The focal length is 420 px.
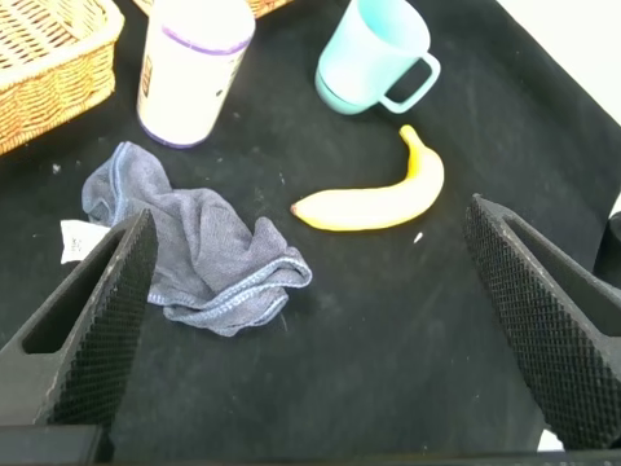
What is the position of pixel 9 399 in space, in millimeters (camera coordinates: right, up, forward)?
(-49, -27, 64)

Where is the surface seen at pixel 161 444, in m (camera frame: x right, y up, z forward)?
(-0.090, -0.128, 0.245)

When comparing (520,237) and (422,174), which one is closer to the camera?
(520,237)

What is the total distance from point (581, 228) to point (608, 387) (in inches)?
21.59

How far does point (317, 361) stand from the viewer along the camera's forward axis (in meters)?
0.311

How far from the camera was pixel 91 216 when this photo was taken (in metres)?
0.271

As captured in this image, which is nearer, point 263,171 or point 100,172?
point 100,172

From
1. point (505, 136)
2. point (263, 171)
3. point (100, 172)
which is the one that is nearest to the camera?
point (100, 172)

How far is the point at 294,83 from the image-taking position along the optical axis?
0.419 metres

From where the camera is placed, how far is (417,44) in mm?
376

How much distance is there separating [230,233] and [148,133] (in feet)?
0.431

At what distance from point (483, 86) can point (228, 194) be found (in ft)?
1.353

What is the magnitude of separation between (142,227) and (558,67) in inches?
30.37

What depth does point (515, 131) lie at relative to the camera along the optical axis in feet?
1.849

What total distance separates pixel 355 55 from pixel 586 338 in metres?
0.335

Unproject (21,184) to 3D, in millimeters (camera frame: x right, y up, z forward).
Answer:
(-199, 33, 270)

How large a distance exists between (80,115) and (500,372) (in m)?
0.417

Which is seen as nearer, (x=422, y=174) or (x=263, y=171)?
(x=263, y=171)

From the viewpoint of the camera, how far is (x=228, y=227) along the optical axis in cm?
26.2

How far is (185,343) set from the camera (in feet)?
0.906

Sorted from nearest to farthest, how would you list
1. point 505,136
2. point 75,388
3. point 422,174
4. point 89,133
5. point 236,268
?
point 75,388 < point 236,268 < point 89,133 < point 422,174 < point 505,136

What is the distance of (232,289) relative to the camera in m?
0.251

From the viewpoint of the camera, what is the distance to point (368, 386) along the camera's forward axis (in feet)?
1.056
